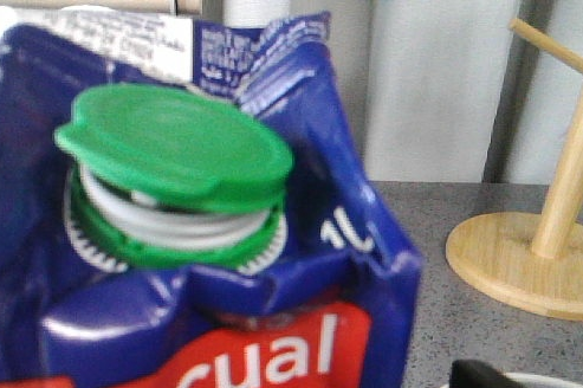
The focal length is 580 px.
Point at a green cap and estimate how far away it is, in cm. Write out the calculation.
Position in the image: (183, 148)
Endpoints: (72, 117), (284, 180)
Size in pixels = sqrt((284 - 72)**2 + (180 - 117)**2) = 221 px
True size ~ 3.0 cm
Distance = focal length * true size / size in pixels = 580 * 3.0 / 221 = 7.9 cm
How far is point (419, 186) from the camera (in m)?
0.544
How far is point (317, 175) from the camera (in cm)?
8.6
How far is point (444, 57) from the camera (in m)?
0.483
